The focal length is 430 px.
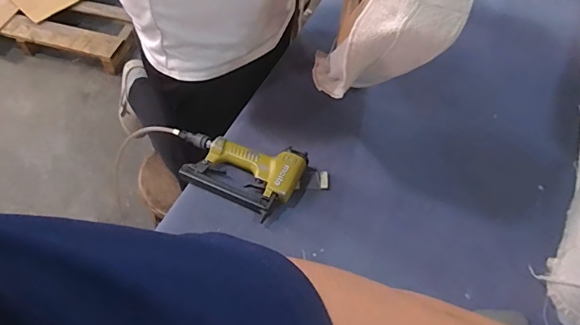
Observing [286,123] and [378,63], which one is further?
[286,123]

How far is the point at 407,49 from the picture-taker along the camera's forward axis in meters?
0.542

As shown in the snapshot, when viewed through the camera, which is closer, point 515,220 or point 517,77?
point 515,220

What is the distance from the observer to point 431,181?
764 mm

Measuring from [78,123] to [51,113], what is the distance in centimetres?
13.4

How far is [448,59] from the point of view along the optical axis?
0.927 metres

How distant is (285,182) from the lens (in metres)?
0.725

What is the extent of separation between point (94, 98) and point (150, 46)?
3.911 feet

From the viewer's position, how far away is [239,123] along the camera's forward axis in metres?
0.846

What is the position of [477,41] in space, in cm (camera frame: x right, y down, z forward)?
(39.5, -25.6, 95.5)

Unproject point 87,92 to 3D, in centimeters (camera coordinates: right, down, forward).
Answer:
(-88.6, -30.6, 183.0)

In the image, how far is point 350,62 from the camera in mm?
571

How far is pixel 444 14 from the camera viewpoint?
0.480 metres

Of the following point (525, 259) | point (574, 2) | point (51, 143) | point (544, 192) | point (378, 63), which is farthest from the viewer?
point (51, 143)

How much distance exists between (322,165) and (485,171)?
28.3 centimetres

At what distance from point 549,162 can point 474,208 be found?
0.594 ft

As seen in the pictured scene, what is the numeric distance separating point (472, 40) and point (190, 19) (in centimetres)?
60.0

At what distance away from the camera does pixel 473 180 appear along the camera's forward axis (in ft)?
2.523

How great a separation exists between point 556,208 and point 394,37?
450 mm

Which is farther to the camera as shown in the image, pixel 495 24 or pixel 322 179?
pixel 495 24

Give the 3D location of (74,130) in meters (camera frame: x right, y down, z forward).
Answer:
(-0.946, -0.140, 1.833)

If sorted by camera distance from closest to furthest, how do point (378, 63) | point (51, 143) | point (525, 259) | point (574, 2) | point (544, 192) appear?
1. point (378, 63)
2. point (525, 259)
3. point (544, 192)
4. point (574, 2)
5. point (51, 143)

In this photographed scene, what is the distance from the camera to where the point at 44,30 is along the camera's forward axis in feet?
6.009
